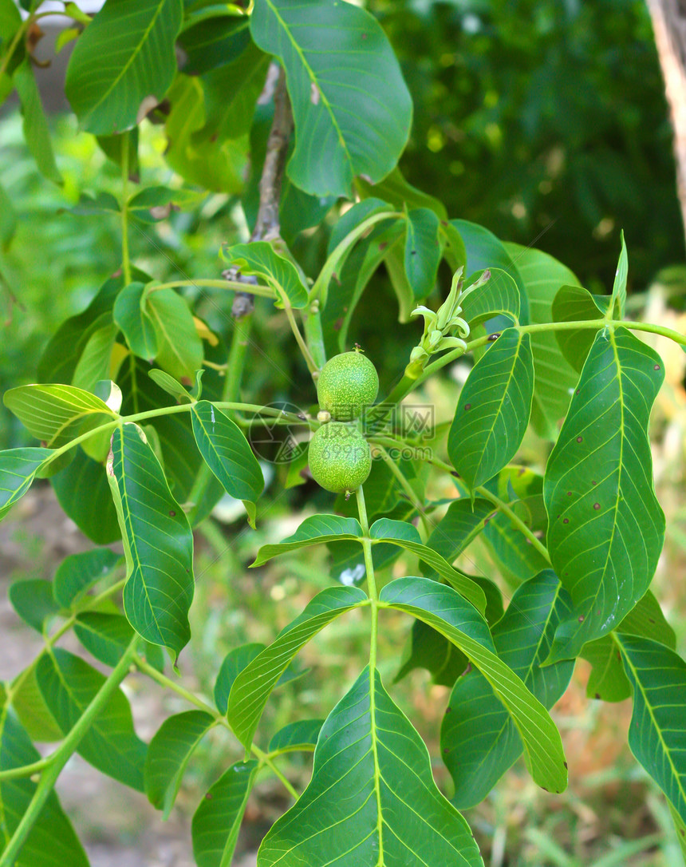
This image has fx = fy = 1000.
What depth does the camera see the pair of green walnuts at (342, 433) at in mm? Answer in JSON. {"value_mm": 527}
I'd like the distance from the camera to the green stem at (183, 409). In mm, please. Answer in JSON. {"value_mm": 516}
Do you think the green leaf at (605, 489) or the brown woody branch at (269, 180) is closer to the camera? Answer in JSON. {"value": "green leaf"}
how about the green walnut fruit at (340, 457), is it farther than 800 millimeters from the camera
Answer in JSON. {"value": false}
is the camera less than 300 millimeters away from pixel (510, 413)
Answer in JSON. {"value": false}
